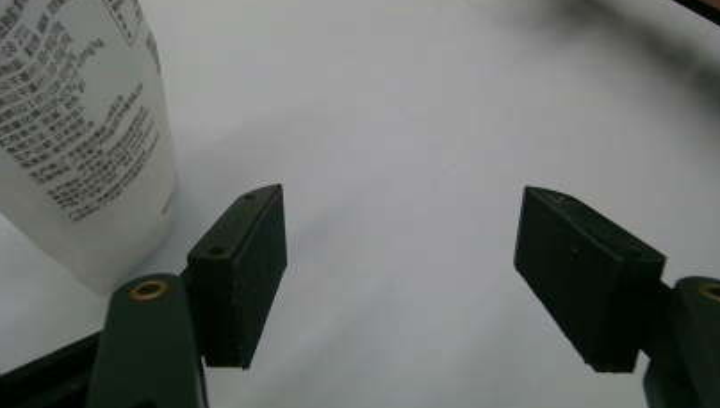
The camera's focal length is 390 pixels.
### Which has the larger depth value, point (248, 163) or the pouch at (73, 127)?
Point (248, 163).

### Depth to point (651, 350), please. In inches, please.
2.8 inches.

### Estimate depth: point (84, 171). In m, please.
0.116 meters.

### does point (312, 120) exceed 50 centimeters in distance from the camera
No.

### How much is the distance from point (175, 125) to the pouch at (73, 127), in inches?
4.5 inches.

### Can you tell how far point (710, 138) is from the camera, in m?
0.299 meters.

